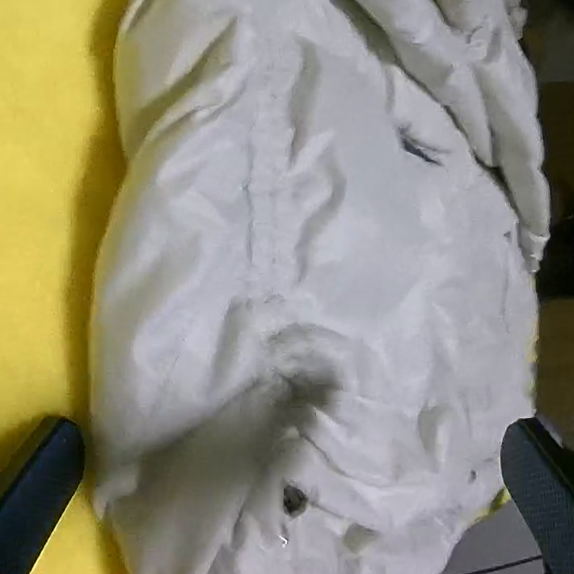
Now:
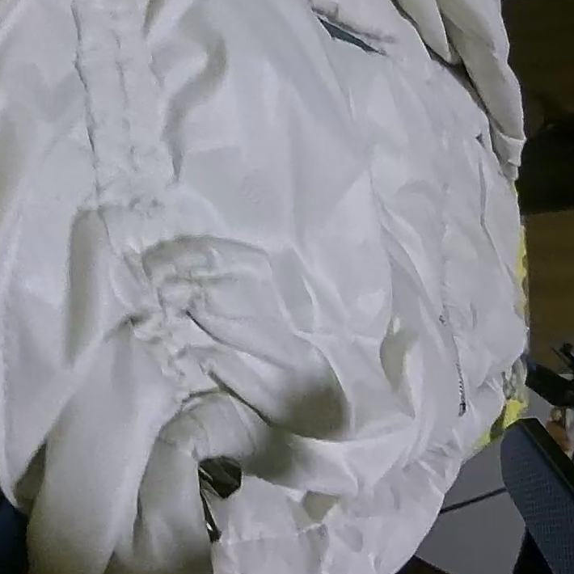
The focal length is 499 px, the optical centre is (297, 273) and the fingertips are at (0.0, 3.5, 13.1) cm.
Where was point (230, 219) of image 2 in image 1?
[329, 314]
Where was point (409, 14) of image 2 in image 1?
[463, 127]
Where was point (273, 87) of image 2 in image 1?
[370, 212]
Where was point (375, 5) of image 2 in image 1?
[437, 120]
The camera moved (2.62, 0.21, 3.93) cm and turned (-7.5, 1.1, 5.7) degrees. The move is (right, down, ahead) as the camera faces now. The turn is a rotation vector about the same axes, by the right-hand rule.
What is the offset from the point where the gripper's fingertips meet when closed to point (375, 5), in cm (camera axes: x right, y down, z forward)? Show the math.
Same point in image 1: (437, 120)
Lens distortion: significant, but it mostly cancels in the depth
With the camera's turn undone = (437, 120) rotated by (7.5, -1.1, -5.7) degrees = (414, 33)
Shift in x = 414 - 375 = 39 px
Pixels from centre = 414 - 297 = 117 px
Depth = (focal length · move right - pixels from centre · move ahead) / shift = (499 · 2.62 - 117 · 3.93) / 39 = (1307.38 - 459.81) / 39 = 847.57 / 39 = 21.7 cm
Right of the camera ≈ 3.8 cm
Down from the camera ≈ -13.1 cm
Offset = (right, down, depth) - fingertips = (3.8, -13.1, 21.7) - (0.0, 3.5, 13.1) = (3.8, -16.6, 8.6) cm
Would closing now pinch that exact spot? no
